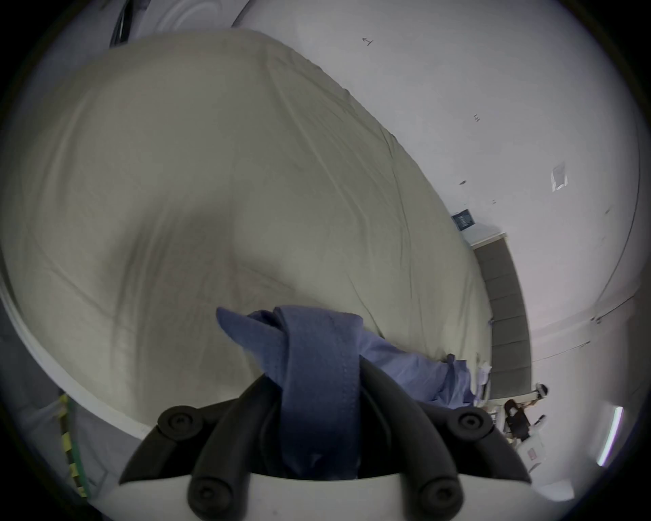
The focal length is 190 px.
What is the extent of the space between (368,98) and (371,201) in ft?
2.628

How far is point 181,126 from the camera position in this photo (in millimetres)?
175

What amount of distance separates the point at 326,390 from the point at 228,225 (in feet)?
0.621

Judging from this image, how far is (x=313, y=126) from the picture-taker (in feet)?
1.181

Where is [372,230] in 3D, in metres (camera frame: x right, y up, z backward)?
(0.089, 0.058, -0.357)

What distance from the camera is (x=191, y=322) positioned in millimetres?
140

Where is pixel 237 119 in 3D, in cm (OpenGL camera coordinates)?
(-14.4, 23.1, -23.7)

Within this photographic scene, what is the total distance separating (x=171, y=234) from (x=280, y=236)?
0.125m

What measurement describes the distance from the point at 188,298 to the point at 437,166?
129.0 centimetres

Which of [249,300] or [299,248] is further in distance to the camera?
[299,248]

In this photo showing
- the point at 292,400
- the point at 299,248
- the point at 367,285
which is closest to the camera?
the point at 292,400

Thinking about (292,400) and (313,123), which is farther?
(313,123)

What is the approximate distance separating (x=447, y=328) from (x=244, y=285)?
0.552m

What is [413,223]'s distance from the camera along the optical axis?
508mm

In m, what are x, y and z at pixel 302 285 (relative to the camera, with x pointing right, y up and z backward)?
(-0.027, -0.030, -0.230)

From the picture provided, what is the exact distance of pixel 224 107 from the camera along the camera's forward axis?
0.747 feet

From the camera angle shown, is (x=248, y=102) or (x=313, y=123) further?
(x=313, y=123)

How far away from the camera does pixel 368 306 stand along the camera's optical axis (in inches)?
11.36

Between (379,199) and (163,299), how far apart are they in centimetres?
43.3

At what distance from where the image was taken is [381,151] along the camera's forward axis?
583 millimetres

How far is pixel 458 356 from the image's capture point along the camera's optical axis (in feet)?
1.586

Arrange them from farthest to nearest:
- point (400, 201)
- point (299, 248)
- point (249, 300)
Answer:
1. point (400, 201)
2. point (299, 248)
3. point (249, 300)

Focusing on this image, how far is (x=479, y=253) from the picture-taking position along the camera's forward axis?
1201 mm
